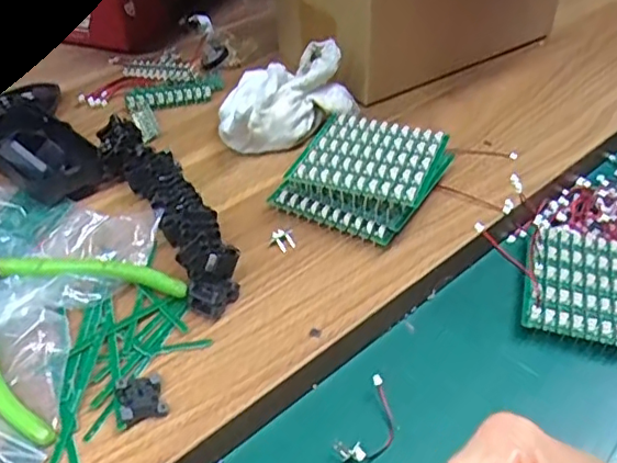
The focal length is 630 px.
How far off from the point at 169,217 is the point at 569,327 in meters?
0.23

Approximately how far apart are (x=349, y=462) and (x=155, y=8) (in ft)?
1.51

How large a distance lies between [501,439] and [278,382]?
129 millimetres

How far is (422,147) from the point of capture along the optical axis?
1.299 ft

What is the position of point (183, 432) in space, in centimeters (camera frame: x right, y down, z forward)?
(-5.6, 9.1, 28.2)

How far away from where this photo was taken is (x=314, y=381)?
320 millimetres

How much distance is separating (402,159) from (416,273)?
0.07 metres

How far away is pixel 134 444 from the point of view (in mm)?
276

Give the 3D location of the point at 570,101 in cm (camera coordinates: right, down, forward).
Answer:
(20.6, -10.2, 49.2)

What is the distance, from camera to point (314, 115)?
450 millimetres

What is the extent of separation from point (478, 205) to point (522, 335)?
89 mm

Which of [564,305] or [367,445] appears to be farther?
[564,305]

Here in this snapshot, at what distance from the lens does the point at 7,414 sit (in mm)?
279

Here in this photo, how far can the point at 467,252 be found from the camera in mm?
375

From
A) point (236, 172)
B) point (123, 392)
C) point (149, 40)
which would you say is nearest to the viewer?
point (123, 392)

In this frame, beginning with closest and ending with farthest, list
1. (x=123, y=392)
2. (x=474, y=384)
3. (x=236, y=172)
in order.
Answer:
(x=123, y=392) < (x=474, y=384) < (x=236, y=172)

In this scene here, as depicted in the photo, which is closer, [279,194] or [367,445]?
[367,445]

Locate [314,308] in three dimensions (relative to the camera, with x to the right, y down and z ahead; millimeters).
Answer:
(3, 42, 336)

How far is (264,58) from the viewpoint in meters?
0.58

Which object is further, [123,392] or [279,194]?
[279,194]

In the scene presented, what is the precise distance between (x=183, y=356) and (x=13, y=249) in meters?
0.13

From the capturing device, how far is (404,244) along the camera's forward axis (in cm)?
37.3

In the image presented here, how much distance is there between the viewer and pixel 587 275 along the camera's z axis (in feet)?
1.24
